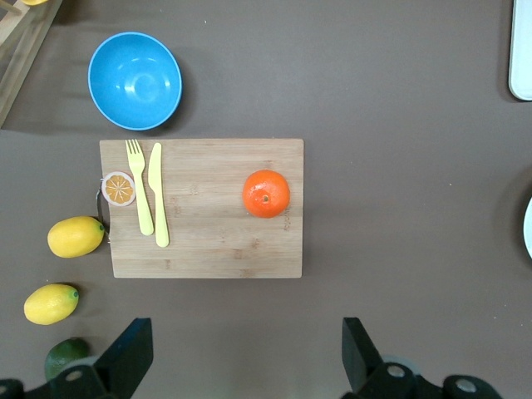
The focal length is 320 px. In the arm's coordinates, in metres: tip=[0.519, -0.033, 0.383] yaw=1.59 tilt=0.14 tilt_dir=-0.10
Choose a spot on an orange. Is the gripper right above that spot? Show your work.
Orange: pixel (267, 190)
Spot straight below the gripper: (265, 196)
Error right in the picture ≈ 0.003 m
Error up in the picture ≈ 0.008 m
Picture right, in the arm's axes = (cos(yaw), sin(yaw)) = (cos(1.59), sin(1.59)) = (-0.019, 1.000)
Picture up, in the arm's axes = (-sin(yaw), cos(yaw)) = (-1.000, -0.019)
Move = error right * picture right + error up * picture up = 0.003 * (-0.019, 1.000) + 0.008 * (-1.000, -0.019) = (-0.008, 0.003) m
Target = tip + move = (0.519, -0.033) + (-0.008, 0.003) = (0.511, -0.030) m
Distance to move = sqrt((-0.008)^2 + 0.003^2) = 0.009 m
Lined up (within 0.02 m)? 0.009 < 0.02, so yes
